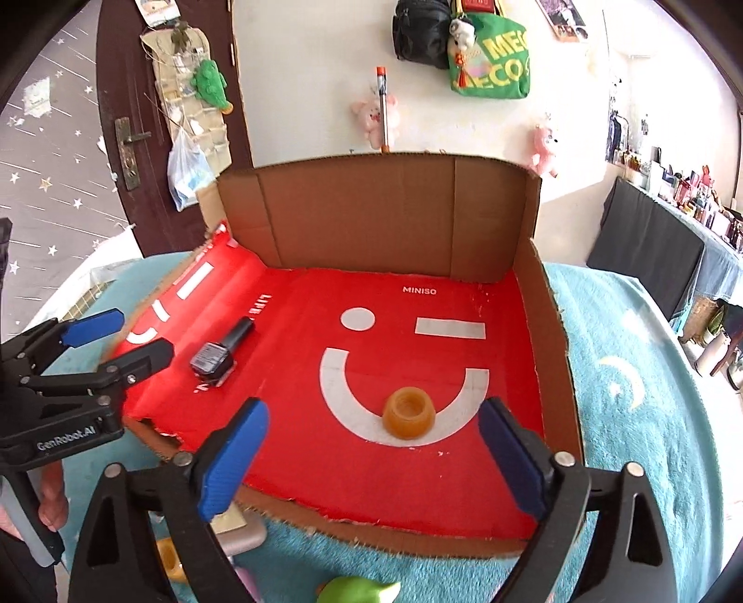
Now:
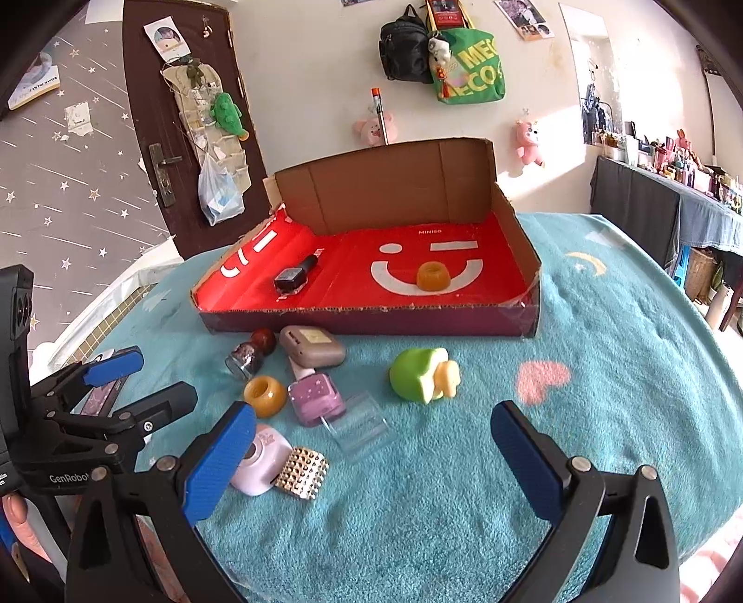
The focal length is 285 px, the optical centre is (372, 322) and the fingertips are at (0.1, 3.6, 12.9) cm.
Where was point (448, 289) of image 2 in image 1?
[428, 438]
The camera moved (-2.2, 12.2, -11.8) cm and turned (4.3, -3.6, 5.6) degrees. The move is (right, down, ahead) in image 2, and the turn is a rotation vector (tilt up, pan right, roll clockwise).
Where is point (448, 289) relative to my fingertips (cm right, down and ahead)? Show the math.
Match in image 1: (428, 438)
Lens distortion: small
With the camera's turn undone = (428, 438) rotated by (-4.3, 3.6, -5.6) degrees = (462, 459)
Parallax in y = 459 - 289 = 170 px
Pixels from centre = 459 - 322 = 137 px
Depth = (focal length * move down - pixels from centre * move ahead) / parallax = (285 * 12.2 - 137 * (-11.8)) / 170 = (3477 - (-1616.6)) / 170 = 5093.6 / 170 = 30.0 cm
Right of the camera: about 8.2 cm
Down from the camera: about -3.5 cm
From the fingertips = (right, down, depth) - fingertips = (8.2, -3.5, 30.0) - (0.1, 3.6, 12.9) = (8.1, -7.1, 17.1) cm
Between the fingers? no
